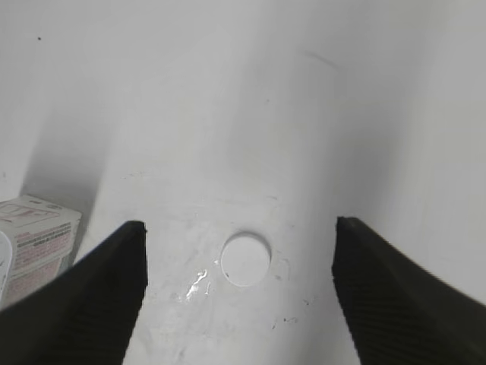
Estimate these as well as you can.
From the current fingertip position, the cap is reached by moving 0.6 cm right, 11.3 cm down and 13.7 cm forward.
